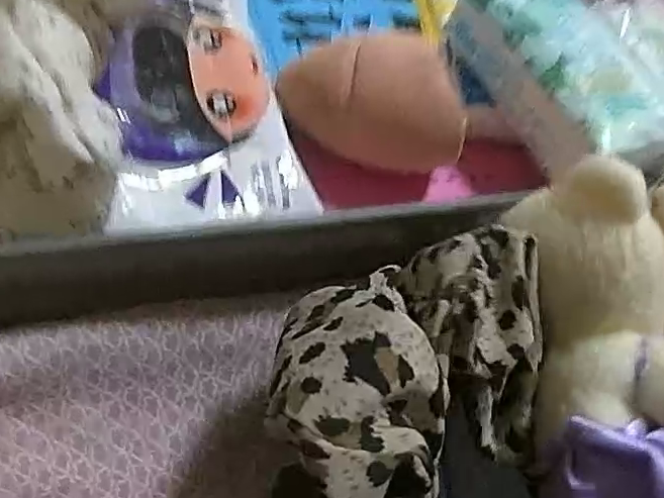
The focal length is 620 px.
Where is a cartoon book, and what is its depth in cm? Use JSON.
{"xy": [249, 41], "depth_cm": 16.9}
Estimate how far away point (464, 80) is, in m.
0.204
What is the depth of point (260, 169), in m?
0.149
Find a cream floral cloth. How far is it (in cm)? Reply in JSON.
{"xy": [36, 72], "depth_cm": 9.1}
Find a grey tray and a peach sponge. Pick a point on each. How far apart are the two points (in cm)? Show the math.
Grey tray: at (127, 269), depth ≈ 11.7 cm
Peach sponge: at (375, 102), depth ≈ 15.7 cm
Offset across the image ≈ 6.4 cm
Depth offset = 15.7 - 11.7 = 4.0 cm
Straight-line distance = √(offset across the image² + depth offset²) = √(6.4² + 4.0²) = 7.5 cm
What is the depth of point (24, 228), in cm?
10.6
